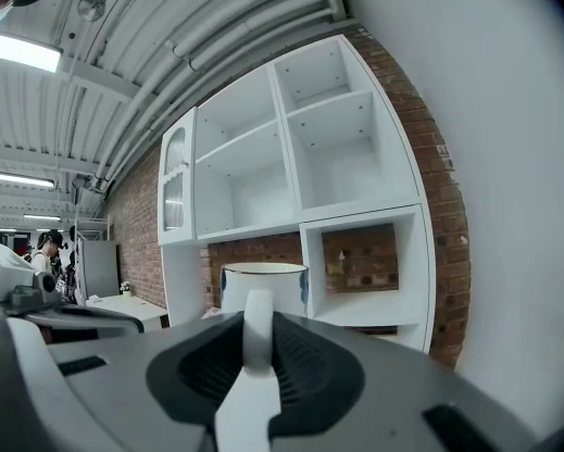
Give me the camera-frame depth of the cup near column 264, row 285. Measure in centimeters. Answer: 11.2 cm
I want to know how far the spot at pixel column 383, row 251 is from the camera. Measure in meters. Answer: 0.605 m
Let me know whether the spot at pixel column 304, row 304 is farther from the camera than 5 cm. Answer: yes
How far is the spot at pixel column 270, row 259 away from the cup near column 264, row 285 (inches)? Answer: 27.4 in
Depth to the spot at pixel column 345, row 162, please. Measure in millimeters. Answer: 613 mm
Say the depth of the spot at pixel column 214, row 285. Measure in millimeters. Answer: 930 mm
